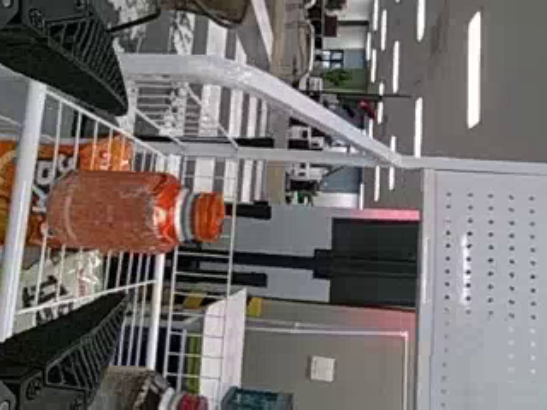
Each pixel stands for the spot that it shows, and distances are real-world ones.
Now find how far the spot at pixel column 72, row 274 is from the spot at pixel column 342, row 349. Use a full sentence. A straight line from the spot at pixel column 342, row 349 to the spot at pixel column 72, row 274 would be 1.78 m long.
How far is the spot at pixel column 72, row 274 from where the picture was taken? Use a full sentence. From where the picture was taken, the spot at pixel column 72, row 274 is about 0.49 m away.
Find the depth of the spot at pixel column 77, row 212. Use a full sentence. The spot at pixel column 77, row 212 sits 0.28 m from the camera.
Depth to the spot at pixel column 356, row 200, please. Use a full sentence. The camera sees the spot at pixel column 356, row 200 at a depth of 9.22 m.
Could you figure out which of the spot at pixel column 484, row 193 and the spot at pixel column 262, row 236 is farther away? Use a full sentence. Of the spot at pixel column 484, row 193 and the spot at pixel column 262, row 236, the more remote from the camera is the spot at pixel column 262, row 236.
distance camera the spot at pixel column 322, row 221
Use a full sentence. From where the picture was taken, the spot at pixel column 322, row 221 is about 1.94 m away.
